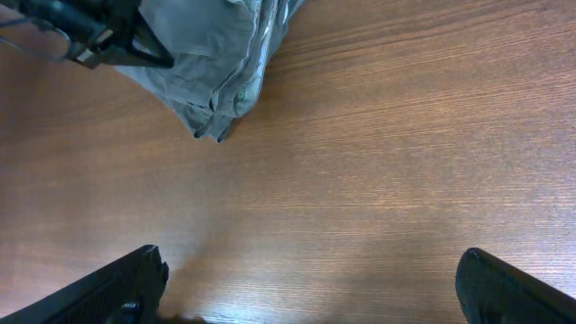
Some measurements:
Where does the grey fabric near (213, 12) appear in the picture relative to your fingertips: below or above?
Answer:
above
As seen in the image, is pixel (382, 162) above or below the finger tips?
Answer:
above
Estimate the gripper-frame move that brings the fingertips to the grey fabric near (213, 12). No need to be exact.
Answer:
left by 14 centimetres, then up by 6 centimetres, then forward by 41 centimetres
